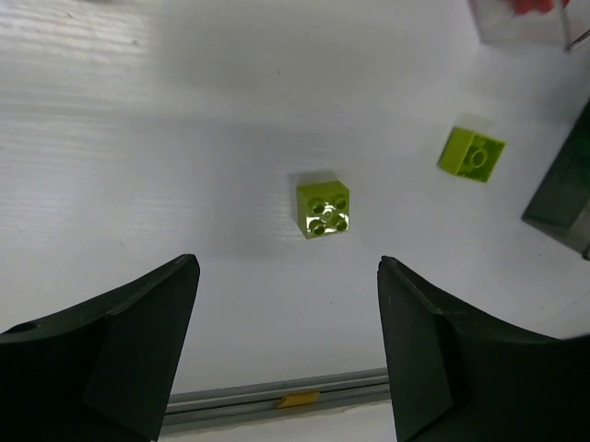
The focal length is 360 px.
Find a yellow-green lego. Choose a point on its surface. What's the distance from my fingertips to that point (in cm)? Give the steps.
Where the fingertips would meet: pixel (280, 264), depth ≈ 14.9 cm
Yellow-green lego: pixel (472, 154), depth ≈ 25.2 cm
Forward = object depth − fingertip depth = 25.2 − 14.9 = 10.3 cm
Right of the fingertips ≈ 13.0 cm
Down from the fingertips ≈ -6.6 cm
Total distance = √(forward² + right² + down²) = √(10.3² + 13.0² + (-6.6)²) = 17.9 cm
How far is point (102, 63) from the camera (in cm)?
18.6
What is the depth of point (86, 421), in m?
0.078
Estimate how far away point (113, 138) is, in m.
0.203
